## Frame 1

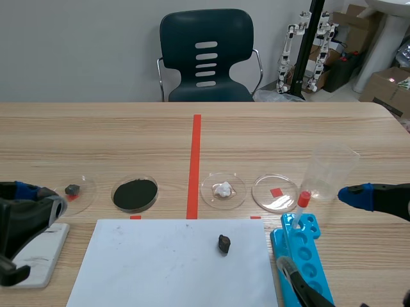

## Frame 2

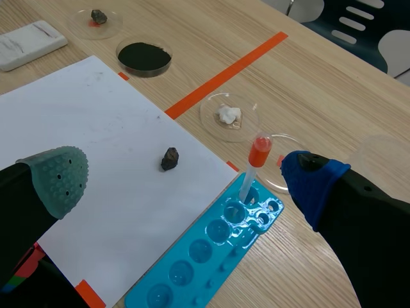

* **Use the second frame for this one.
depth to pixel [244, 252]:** 26.4 cm
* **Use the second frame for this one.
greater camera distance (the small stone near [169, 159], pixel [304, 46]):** Pixel [304, 46]
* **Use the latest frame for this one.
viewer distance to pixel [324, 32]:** 90.5 cm
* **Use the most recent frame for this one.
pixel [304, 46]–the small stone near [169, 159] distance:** 37.8 cm
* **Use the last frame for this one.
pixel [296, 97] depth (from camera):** 41.8 cm
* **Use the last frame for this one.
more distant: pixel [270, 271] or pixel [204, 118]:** Pixel [204, 118]
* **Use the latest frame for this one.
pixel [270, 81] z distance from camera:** 42.8 cm
